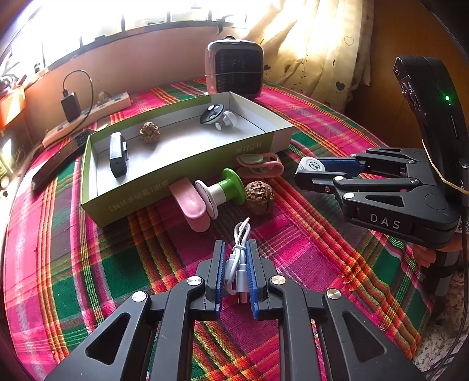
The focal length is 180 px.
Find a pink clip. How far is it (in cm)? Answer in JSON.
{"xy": [193, 207], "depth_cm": 13.0}
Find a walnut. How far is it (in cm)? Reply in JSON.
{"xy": [259, 193], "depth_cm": 14.2}
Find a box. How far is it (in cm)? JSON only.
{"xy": [215, 151], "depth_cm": 15.8}
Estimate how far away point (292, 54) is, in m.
0.50
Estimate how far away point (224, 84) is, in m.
0.29
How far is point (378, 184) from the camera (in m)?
0.09
